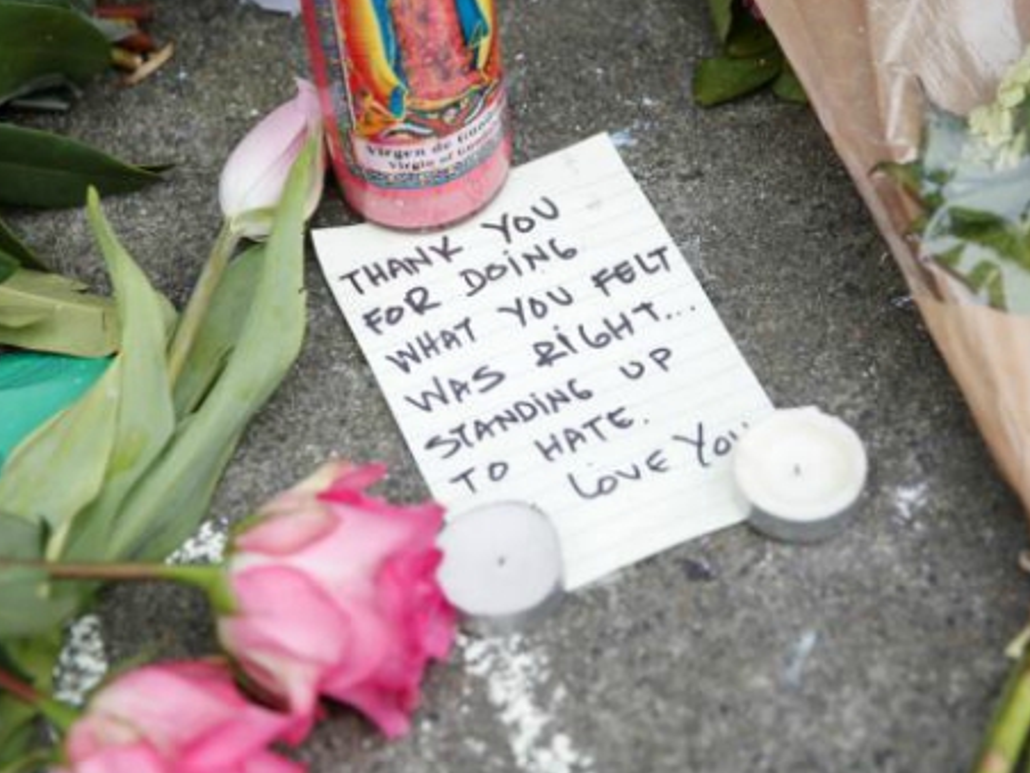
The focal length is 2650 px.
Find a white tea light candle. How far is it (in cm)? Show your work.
Position in the image: (800, 473)
Edge pixels: (757, 530), (839, 420)
Span in the image = √((839 − 757)² + (530 − 420)²) = 137 px
True span ≈ 3.9 cm
Depth = focal length × true span ÷ span in the image = 2650 × 3.9 ÷ 137 = 75.4 cm
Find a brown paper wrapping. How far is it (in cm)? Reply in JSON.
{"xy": [1019, 379], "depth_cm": 71.9}
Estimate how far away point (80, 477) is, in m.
0.735
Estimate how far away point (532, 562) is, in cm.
74.3
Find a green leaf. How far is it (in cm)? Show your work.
Position in the image: (226, 397)
Edge pixels: (135, 557), (322, 160)
Span in the image = √((322 − 135)² + (557 − 160)²) = 439 px
True span ≈ 12.6 cm
Depth = focal length × true span ÷ span in the image = 2650 × 12.6 ÷ 439 = 76.1 cm
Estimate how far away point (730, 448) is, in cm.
77.8
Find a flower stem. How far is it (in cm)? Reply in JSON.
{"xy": [1, 564], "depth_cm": 68.1}
